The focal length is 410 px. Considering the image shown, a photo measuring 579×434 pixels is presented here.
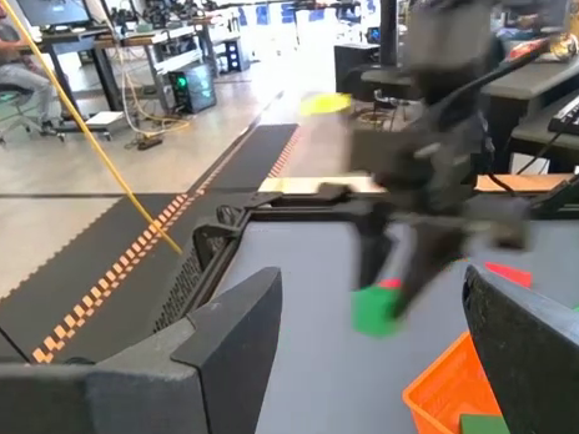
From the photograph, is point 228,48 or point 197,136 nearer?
point 197,136

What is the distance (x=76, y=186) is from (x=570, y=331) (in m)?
3.521

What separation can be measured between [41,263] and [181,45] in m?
3.438

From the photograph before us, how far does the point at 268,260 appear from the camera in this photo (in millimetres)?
625

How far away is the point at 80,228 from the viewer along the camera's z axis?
2600mm

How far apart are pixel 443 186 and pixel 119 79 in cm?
469.7

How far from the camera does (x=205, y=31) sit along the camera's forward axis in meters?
5.070

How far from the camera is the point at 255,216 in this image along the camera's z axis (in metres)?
0.730

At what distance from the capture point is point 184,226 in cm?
245.8

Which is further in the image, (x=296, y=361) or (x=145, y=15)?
(x=145, y=15)

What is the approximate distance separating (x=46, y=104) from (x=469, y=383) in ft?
16.240

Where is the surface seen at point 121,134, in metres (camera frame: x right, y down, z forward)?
(-1.651, -0.824, 4.215)

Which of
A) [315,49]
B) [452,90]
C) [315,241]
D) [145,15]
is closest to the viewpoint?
[452,90]

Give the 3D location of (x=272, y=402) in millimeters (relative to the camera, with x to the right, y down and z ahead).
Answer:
(-16, 189, 413)

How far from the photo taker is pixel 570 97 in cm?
87.8

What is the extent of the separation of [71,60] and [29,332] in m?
3.525

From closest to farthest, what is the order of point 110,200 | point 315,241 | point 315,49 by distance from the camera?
point 315,241, point 110,200, point 315,49

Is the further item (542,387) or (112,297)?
(112,297)

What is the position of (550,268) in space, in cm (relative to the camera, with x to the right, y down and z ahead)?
(35.8, 7.1, 51.5)

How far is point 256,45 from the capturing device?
5.450m

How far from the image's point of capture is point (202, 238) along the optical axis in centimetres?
67.7

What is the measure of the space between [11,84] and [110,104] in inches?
31.88

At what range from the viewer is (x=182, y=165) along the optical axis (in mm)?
3307
